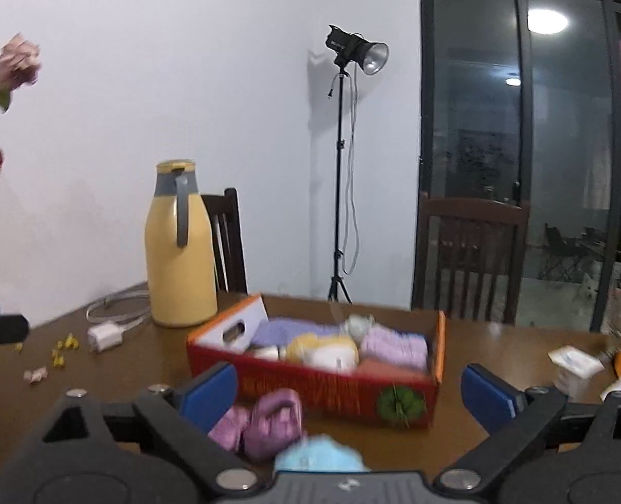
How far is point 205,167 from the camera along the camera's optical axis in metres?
1.27

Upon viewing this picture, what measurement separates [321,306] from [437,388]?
12.03 inches

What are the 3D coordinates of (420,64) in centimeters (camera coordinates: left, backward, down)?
(-57.3, -184.3, -103.8)

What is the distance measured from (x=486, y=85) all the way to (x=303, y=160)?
3.689 feet

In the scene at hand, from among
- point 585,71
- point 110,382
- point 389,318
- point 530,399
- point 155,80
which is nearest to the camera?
point 530,399

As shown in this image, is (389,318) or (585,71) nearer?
(389,318)

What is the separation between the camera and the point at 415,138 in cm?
192.9

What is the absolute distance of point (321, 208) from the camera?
2164 millimetres

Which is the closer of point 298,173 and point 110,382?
point 110,382

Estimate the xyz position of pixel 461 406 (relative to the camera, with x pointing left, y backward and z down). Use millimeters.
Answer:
(-193, -437, 200)

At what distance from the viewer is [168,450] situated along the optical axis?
66mm

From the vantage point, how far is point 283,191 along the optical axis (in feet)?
6.09

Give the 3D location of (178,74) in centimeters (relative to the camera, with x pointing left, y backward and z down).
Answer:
(42.3, -105.6, -55.9)

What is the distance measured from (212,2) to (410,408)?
137.9cm

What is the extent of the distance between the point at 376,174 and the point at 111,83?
1497 mm

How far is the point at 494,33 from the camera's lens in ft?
5.71

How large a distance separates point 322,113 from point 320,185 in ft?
1.36

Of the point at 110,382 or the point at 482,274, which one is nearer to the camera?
the point at 110,382

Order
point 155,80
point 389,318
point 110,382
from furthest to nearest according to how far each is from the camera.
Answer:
point 155,80
point 389,318
point 110,382

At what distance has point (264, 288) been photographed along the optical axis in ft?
5.78

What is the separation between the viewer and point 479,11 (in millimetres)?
1737

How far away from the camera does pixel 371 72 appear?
1.73m

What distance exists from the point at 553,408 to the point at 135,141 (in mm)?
1082
